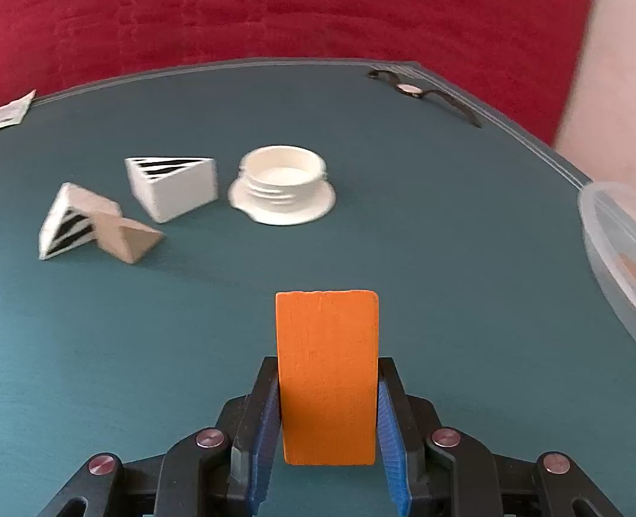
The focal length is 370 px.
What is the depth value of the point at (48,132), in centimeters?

Roughly 30.7 cm.

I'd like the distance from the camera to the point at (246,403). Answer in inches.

Roughly 3.7 in.

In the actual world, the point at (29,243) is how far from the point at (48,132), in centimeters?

Roughly 20.2 cm.

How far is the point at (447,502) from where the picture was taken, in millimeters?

Roughly 60 mm.

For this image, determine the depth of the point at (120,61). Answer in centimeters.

Roughly 44.0 cm.

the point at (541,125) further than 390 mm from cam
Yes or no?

Yes.

